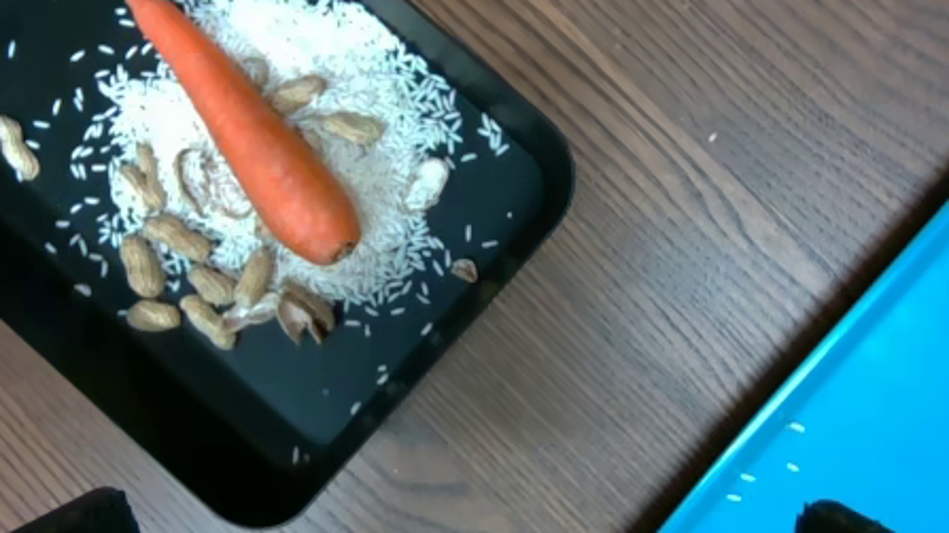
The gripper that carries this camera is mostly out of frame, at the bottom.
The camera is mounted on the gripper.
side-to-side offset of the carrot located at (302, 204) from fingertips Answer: Best guess: 56 millimeters to the left.
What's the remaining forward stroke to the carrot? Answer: I'd say 154 millimeters.
